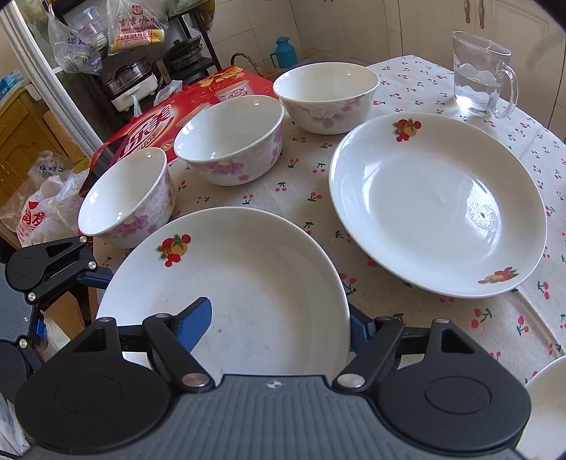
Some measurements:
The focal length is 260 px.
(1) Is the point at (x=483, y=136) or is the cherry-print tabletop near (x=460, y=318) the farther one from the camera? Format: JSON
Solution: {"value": "point at (x=483, y=136)"}
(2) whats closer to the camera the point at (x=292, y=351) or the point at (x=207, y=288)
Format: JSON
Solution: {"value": "point at (x=292, y=351)"}
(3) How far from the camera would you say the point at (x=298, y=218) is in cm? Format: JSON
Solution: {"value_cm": 21.1}
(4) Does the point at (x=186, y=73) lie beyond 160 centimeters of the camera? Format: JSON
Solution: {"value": false}
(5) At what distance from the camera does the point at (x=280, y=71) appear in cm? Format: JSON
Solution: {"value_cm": 130.1}
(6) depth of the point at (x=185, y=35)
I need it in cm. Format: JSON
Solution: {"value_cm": 109.1}
